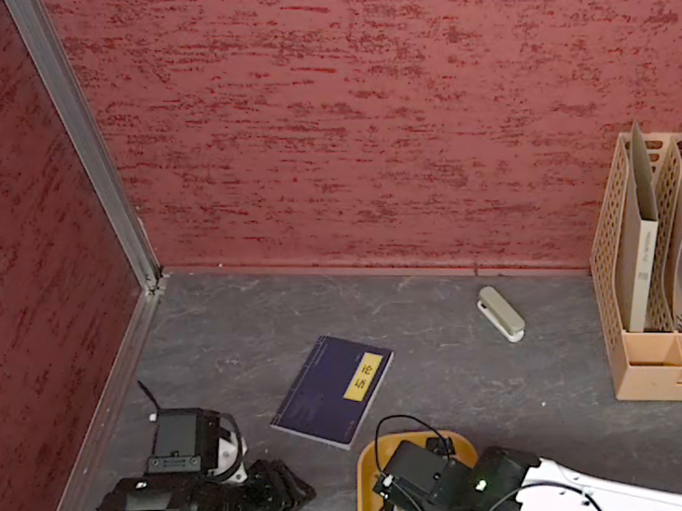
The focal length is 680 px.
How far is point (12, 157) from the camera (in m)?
0.879
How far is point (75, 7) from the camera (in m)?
0.903
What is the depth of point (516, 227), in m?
1.195
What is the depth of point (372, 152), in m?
1.073
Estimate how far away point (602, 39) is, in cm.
93.0
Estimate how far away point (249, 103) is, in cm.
100.7
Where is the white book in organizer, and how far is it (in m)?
(642, 217), 0.884 m
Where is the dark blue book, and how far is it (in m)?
(327, 404), 1.043 m
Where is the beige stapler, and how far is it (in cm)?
(492, 304), 115.0 cm
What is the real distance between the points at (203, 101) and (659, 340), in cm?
78.0
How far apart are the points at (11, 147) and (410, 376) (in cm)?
63.1
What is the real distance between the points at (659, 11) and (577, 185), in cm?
29.5
